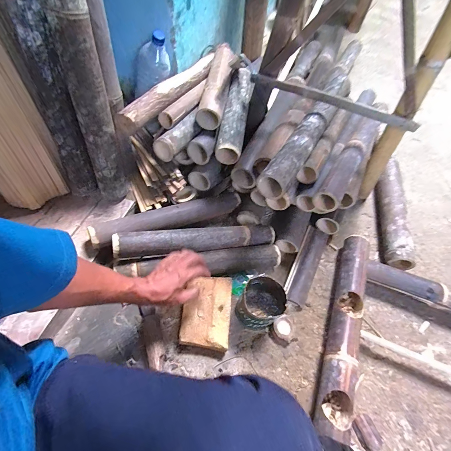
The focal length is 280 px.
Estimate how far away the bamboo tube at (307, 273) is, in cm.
79.1
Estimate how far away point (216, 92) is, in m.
0.820
